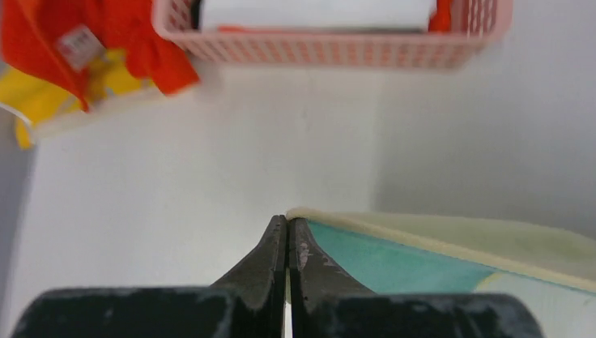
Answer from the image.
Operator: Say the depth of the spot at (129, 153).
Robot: Roughly 15.3 inches.
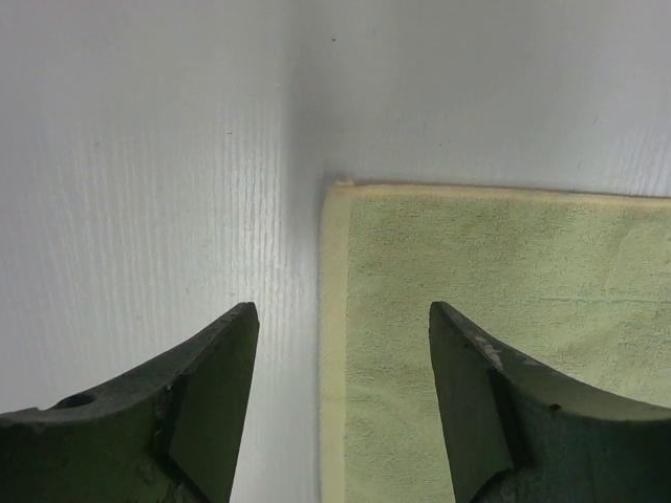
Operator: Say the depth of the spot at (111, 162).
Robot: Roughly 8.5 inches.
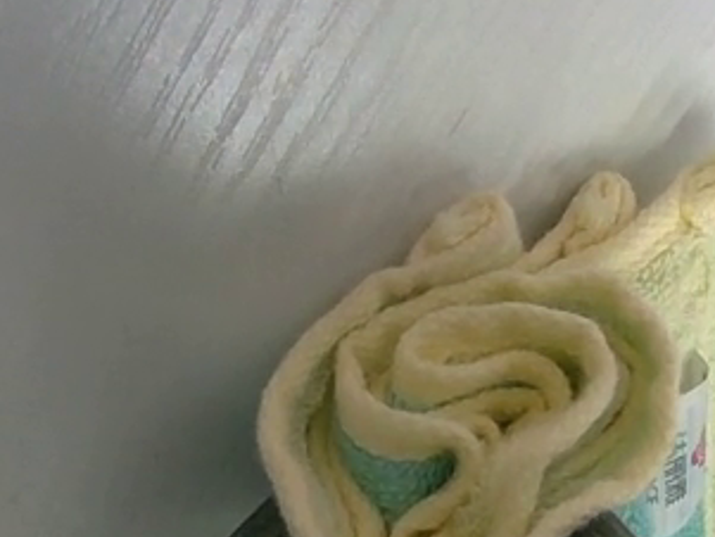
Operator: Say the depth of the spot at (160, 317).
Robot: Roughly 4.6 inches.
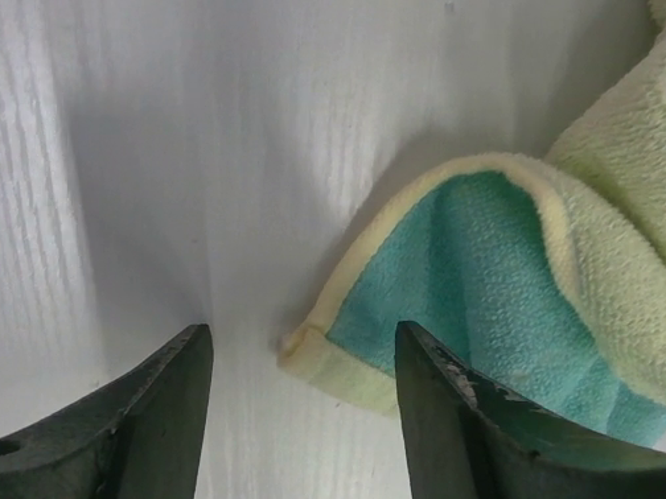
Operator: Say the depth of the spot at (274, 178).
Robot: Roughly 5.4 inches.
